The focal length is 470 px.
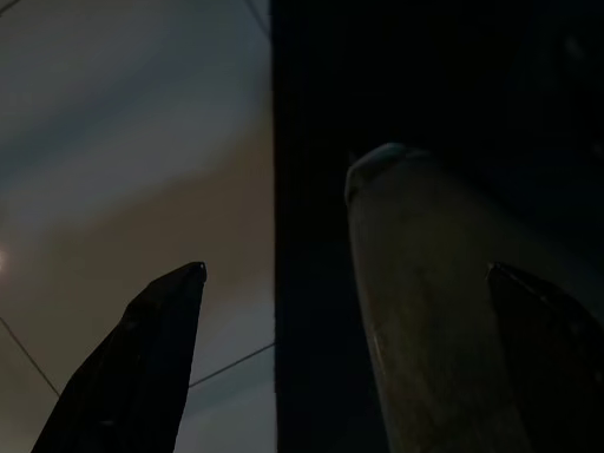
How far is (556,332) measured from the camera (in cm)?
8.3

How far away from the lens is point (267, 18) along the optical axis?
535 mm

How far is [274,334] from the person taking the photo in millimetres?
625

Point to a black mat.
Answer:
(431, 81)

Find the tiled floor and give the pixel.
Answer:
[76, 118]

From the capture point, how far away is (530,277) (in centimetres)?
9.8
